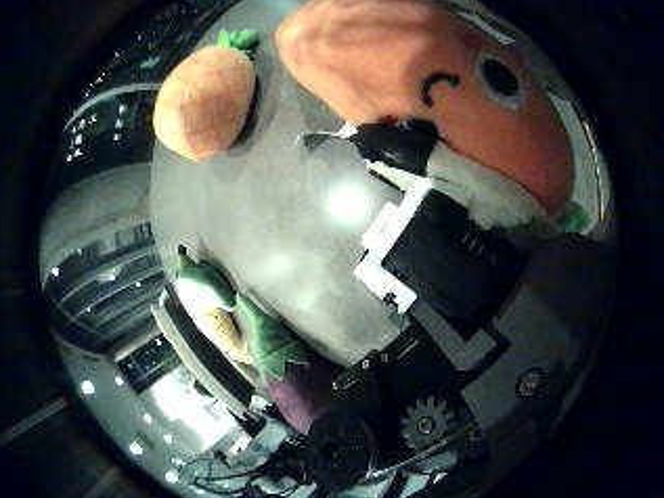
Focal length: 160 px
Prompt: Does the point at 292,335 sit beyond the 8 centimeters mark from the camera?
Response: Yes

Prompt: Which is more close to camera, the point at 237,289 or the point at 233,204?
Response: point at 233,204

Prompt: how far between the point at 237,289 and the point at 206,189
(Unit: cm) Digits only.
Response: 14.2

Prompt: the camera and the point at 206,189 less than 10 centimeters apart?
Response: No

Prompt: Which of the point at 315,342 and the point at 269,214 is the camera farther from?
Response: point at 315,342

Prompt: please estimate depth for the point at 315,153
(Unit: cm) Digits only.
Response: 9.5

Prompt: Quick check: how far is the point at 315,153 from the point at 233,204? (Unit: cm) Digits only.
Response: 10.6

